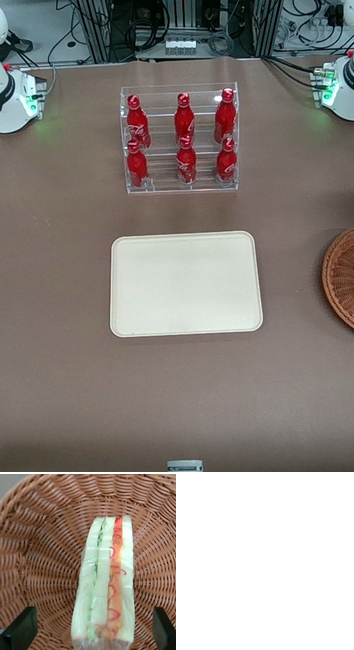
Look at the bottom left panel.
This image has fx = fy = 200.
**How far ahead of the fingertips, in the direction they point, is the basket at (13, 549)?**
9.4 cm along the approach axis.

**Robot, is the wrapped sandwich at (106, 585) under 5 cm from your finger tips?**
yes

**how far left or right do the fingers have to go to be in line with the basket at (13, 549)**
Approximately 11.1 cm left.

